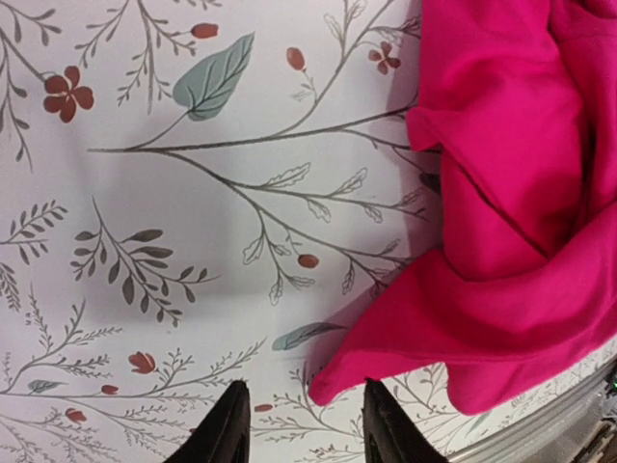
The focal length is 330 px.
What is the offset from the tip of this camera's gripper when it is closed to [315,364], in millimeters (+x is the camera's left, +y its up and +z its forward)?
(-4, -9, 45)

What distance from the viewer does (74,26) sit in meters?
0.074

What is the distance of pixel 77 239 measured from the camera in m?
0.095

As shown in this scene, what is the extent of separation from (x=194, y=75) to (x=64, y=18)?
0.052 metres

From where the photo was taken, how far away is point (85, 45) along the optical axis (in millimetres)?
77

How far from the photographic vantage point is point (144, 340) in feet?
0.371

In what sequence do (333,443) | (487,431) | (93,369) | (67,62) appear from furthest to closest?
1. (487,431)
2. (333,443)
3. (93,369)
4. (67,62)

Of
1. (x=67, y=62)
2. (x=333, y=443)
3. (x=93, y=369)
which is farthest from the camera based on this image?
(x=333, y=443)

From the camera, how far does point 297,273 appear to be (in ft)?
0.399

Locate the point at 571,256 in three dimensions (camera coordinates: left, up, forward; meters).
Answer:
(-0.094, -0.010, 0.090)

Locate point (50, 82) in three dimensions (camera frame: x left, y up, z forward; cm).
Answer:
(8.3, 4.7, 7.7)

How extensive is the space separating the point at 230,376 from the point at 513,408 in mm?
260

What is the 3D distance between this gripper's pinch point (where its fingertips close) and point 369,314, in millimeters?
42

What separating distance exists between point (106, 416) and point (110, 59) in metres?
0.151

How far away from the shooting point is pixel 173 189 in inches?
3.95

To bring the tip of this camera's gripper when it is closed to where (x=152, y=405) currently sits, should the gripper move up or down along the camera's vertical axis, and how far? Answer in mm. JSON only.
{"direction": "down", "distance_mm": 29}

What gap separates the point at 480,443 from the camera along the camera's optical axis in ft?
0.754

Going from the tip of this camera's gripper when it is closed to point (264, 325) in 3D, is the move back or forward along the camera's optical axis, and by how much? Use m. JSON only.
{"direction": "forward", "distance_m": 0.031}

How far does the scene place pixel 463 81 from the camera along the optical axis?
88 mm

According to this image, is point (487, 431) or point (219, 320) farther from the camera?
point (487, 431)

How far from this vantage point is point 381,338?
10.9 centimetres

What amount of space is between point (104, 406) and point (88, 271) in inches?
2.79

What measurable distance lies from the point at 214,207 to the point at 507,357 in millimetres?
112

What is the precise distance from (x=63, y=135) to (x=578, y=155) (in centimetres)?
19.7

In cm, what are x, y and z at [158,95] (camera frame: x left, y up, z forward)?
(4.6, 4.1, 9.0)

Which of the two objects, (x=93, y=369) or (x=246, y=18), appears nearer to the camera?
(x=246, y=18)
